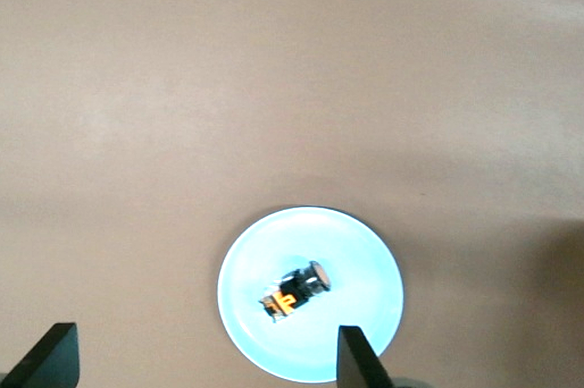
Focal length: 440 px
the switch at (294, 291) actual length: 7.0 centimetres.
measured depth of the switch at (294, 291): 42.8 centimetres.
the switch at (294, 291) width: 3.3 centimetres.
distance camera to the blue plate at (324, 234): 44.9 centimetres.
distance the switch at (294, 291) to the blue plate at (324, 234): 6.6 centimetres.
